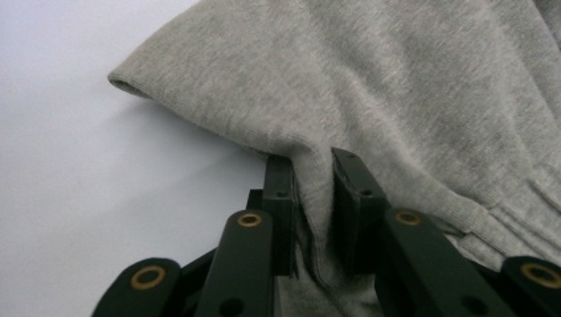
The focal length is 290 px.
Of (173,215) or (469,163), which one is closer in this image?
(469,163)

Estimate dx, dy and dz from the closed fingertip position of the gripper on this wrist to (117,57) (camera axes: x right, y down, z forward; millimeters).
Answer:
(-81, -52, 12)

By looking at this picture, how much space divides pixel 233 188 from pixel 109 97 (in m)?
0.07

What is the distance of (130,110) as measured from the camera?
0.12 m

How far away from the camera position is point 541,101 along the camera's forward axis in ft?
0.30

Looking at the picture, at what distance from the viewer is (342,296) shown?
78 mm

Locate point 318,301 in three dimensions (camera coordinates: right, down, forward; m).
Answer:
(0.010, 0.040, 0.079)

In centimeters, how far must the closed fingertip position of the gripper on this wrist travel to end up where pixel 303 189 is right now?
3.5

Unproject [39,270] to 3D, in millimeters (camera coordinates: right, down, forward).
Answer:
(-79, 36, 93)

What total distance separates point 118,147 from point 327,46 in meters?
0.09

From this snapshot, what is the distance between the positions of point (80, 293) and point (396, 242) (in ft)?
0.32

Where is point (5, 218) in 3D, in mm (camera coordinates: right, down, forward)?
(-93, 20, 97)

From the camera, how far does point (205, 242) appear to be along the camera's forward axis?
0.335 ft

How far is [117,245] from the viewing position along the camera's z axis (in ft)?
0.32

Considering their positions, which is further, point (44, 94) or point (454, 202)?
point (44, 94)

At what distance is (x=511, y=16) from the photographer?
108 millimetres

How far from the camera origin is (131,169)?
10.8 centimetres

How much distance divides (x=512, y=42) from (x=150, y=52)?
125 mm

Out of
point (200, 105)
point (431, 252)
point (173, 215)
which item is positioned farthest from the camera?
point (173, 215)

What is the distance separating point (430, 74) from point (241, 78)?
0.06 metres

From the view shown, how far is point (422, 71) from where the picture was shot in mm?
96

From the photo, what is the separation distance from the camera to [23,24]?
4.94 inches

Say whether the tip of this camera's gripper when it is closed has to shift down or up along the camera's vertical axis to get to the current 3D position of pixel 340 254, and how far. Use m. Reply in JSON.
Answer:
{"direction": "down", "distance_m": 0.019}

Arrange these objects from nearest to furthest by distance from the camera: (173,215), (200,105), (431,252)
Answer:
(431,252) < (200,105) < (173,215)

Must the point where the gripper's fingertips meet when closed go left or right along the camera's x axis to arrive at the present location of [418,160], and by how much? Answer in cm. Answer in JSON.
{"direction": "right", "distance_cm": 3.1}

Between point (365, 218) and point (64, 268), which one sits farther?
point (64, 268)

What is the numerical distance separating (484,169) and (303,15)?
85mm
